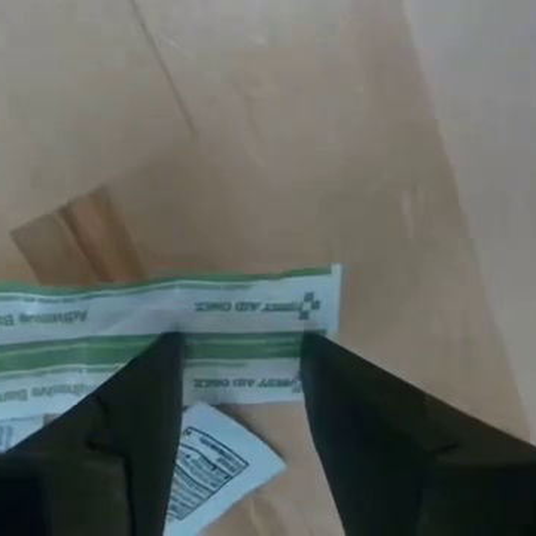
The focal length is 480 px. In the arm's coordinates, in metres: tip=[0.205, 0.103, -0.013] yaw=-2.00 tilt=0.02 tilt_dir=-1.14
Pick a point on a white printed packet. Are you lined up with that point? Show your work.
White printed packet: at (33, 341)
Spot straight below the gripper: (246, 352)
Offset right in the image ≈ -0.045 m
Offset up in the image ≈ 0.005 m
Image right, in the arm's axes = (cos(yaw), sin(yaw)) = (cos(-2.00), sin(-2.00)) = (-0.416, -0.909)
Image up, in the arm's axes = (-sin(yaw), cos(yaw)) = (0.909, -0.416)
Move = offset right × image right + offset up × image up = -0.045 × (-0.416, -0.909) + 0.005 × (0.909, -0.416) = (0.023, 0.039) m
Target = tip + move = (0.205, 0.103) + (0.023, 0.039) = (0.228, 0.142) m
Length of the move = √(0.023² + 0.039²) = 0.045 m
Lined up (within 0.02 m)? 0.045 ≥ 0.02, so no
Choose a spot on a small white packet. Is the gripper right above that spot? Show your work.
Small white packet: at (228, 462)
Spot straight below the gripper: (246, 352)
Offset right in the image ≈ -0.003 m
Offset up in the image ≈ -0.028 m
Image right, in the arm's axes = (cos(yaw), sin(yaw)) = (cos(-2.00), sin(-2.00)) = (-0.416, -0.909)
Image up, in the arm's axes = (-sin(yaw), cos(yaw)) = (0.909, -0.416)
Move = offset right × image right + offset up × image up = -0.003 × (-0.416, -0.909) + (-0.028) × (0.909, -0.416) = (-0.024, 0.014) m
Target = tip + move = (0.205, 0.103) + (-0.024, 0.014) = (0.181, 0.117) m
Length of the move = √((-0.024)² + 0.014²) = 0.028 m
Lined up (within 0.02 m)? 0.028 ≥ 0.02, so no
